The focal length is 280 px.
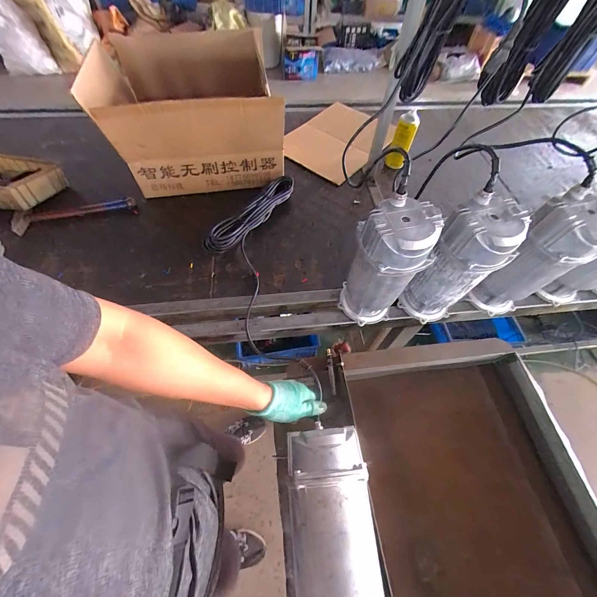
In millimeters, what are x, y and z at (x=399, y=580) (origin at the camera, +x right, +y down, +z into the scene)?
(219, 610, 601)

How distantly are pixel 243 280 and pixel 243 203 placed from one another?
0.348 meters

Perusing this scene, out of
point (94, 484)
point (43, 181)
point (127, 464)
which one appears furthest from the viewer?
point (43, 181)

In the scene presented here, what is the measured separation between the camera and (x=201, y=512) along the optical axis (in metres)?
0.350

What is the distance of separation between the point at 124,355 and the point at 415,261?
0.456 meters

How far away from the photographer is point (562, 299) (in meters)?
0.735

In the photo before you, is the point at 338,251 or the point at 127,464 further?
the point at 338,251

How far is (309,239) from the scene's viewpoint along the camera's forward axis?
82.8 cm

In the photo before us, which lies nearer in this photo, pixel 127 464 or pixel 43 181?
pixel 127 464

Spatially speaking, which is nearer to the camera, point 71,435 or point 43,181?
point 71,435

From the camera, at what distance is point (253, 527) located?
1106 millimetres

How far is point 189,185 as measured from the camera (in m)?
0.880

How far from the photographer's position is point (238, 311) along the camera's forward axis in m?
0.706

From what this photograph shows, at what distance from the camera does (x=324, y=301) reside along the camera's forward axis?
72.4 centimetres

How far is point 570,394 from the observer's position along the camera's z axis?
1.493m

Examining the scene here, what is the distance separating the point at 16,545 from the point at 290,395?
0.359 metres

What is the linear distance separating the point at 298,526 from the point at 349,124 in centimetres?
140.2

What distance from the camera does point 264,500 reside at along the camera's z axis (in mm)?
1151

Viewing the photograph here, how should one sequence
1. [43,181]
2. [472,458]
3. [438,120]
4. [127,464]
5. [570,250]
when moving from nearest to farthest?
[127,464] < [570,250] < [472,458] < [43,181] < [438,120]

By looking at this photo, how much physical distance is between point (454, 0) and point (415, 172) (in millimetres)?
708

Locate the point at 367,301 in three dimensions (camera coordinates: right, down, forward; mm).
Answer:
(149, 6, 601)

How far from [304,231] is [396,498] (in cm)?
74.5

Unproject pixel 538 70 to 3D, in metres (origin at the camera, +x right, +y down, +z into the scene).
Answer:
(0.532, -0.505, 0.615)
